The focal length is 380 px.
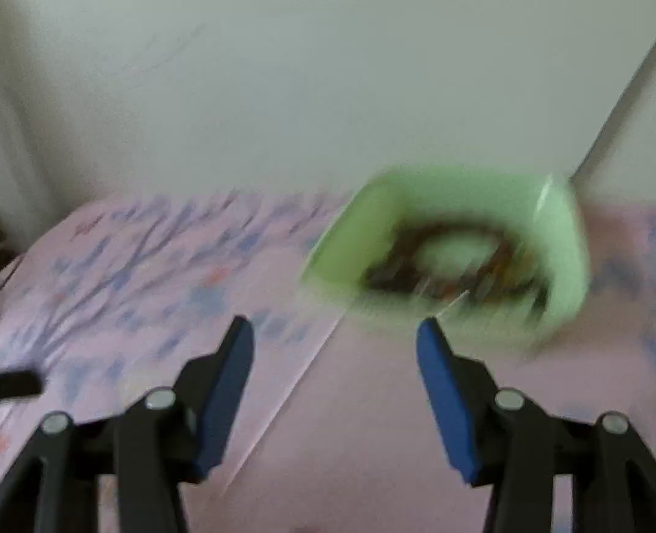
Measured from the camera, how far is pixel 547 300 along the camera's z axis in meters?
0.224

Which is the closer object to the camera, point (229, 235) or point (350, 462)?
point (350, 462)

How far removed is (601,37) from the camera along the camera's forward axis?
18.0 cm

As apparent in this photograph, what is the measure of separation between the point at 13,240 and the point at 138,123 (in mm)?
506

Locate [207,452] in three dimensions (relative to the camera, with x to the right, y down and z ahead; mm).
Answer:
(-26, 40, 71)

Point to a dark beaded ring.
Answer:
(451,256)

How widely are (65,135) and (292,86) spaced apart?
48.9 centimetres

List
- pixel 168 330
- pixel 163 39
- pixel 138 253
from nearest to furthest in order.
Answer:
pixel 168 330, pixel 163 39, pixel 138 253

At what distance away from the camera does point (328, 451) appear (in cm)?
19.4

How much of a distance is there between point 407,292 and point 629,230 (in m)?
0.214

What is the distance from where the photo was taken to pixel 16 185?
1.988 ft

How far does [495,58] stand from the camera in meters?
0.232

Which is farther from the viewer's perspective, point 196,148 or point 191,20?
point 196,148

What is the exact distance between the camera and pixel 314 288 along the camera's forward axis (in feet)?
0.746

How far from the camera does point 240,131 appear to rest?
38.6 centimetres

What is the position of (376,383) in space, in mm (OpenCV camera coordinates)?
(30, 73, 223)

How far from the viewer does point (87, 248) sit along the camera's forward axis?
1.554ft

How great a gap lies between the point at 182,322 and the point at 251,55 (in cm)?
25.5
